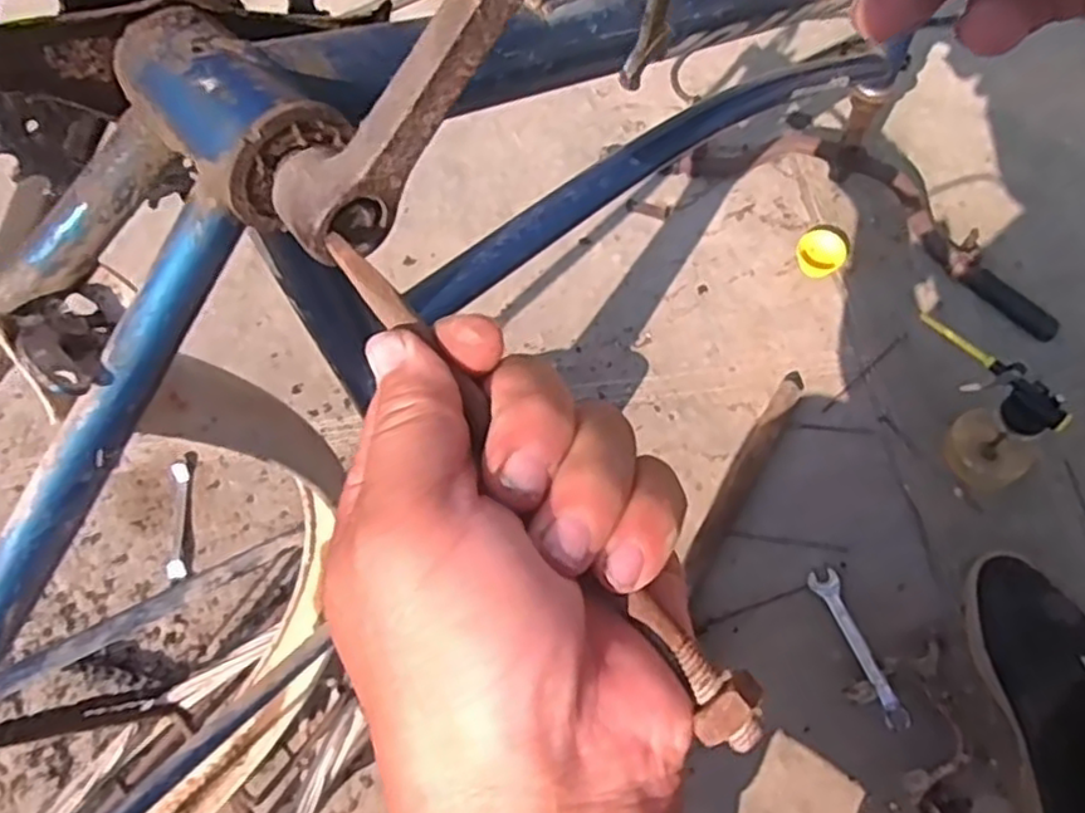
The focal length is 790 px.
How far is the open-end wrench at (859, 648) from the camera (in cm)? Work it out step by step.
Edge pixels: (818, 569), (898, 728)
Actual span parallel to the image plane: about 16.5 cm
Span in pixels = sqrt((898 - 818)^2 + (728 - 569)^2) = 178 px
Distance from the camera = focal length * actual span / span in pixels = 790 * 16.5 / 178 = 73.2 cm
